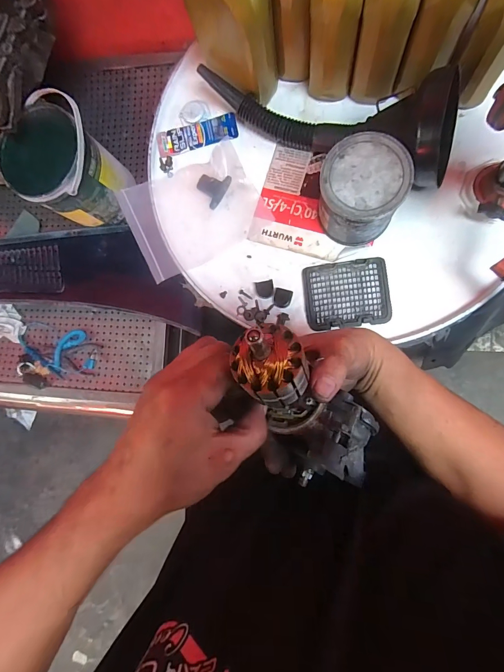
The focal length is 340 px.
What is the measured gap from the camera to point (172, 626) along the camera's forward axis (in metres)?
0.191

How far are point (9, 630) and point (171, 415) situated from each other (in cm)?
16.5

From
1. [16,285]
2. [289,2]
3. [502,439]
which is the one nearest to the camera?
[502,439]

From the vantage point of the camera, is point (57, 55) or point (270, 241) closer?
point (270, 241)

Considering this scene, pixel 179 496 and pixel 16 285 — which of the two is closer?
pixel 179 496

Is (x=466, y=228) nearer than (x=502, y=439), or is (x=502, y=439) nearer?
(x=502, y=439)

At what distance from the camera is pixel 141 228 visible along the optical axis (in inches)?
20.63

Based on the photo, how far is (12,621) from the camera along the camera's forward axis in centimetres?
20.6

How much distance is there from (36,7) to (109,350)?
64.0 centimetres

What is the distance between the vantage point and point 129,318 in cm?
78.0

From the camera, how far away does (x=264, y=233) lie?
1.696ft

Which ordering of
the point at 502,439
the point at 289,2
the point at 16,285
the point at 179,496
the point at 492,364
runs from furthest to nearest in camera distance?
the point at 492,364 > the point at 16,285 > the point at 289,2 > the point at 502,439 > the point at 179,496

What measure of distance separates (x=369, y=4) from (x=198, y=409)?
0.479m

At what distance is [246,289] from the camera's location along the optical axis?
0.511m

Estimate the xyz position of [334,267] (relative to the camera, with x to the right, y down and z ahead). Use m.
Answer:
(0.117, -0.096, 0.483)

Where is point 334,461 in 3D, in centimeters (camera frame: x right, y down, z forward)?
(5.3, 8.0, 21.9)

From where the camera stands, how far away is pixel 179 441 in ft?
0.654

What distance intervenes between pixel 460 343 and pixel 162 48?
1.164 meters

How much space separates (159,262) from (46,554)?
394 mm

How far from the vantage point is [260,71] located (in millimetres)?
479

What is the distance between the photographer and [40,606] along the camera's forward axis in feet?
0.677

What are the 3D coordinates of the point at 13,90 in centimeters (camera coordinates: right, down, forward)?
(-42.5, -43.8, 61.2)

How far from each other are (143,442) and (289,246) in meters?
0.382
